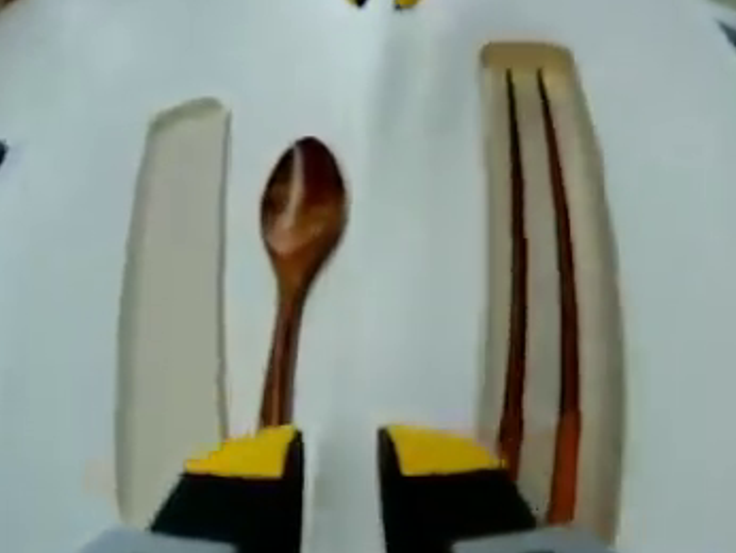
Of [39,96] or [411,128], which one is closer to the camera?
[411,128]

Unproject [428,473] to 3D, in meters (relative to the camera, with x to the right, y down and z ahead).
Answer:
(0.013, 0.043, 0.090)

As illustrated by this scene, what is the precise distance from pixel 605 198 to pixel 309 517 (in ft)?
0.591

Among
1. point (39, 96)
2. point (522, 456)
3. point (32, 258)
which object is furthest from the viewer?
point (39, 96)

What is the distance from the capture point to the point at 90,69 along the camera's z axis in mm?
305

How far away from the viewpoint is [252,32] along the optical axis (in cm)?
27.2

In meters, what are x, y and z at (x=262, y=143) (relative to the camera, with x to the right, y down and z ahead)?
(-0.056, -0.070, 0.225)

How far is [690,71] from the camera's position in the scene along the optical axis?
0.197 m

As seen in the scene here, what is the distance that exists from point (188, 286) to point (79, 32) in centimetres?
37.4

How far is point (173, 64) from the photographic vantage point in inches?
10.83

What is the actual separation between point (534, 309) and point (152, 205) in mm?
198

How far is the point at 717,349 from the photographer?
0.142m

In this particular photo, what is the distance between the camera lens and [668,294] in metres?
0.156

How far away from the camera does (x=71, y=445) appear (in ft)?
0.568

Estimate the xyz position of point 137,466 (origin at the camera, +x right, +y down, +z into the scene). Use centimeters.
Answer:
(-10.0, 8.7, 16.5)

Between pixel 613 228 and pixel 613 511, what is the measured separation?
0.116m

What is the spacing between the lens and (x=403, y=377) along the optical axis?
6.51 inches

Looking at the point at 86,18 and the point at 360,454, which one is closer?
the point at 360,454

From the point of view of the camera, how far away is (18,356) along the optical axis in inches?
7.85

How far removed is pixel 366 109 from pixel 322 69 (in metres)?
0.048

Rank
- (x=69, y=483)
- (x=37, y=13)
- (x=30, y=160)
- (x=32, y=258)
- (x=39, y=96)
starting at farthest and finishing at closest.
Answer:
(x=37, y=13) > (x=39, y=96) > (x=30, y=160) > (x=32, y=258) > (x=69, y=483)

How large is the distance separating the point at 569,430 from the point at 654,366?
0.143ft
